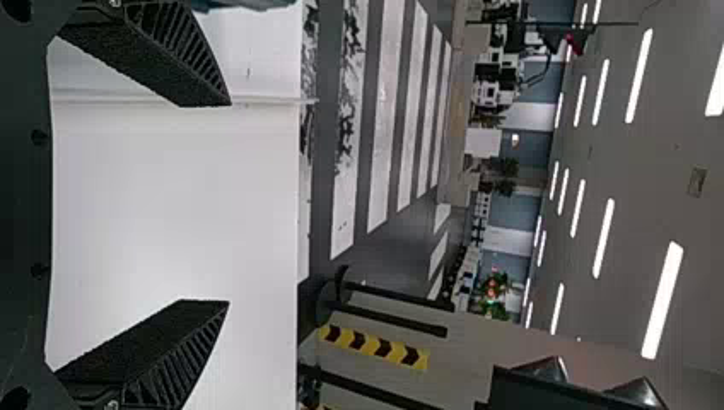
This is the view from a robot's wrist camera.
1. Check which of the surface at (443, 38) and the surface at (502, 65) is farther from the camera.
The surface at (502, 65).
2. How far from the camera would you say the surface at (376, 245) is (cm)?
368cm.
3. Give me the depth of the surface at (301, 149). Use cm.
211cm.
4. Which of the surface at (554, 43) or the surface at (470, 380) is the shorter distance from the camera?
The surface at (470, 380).
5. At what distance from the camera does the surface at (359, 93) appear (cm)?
275cm.
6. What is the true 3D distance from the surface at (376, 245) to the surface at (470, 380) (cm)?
163cm.
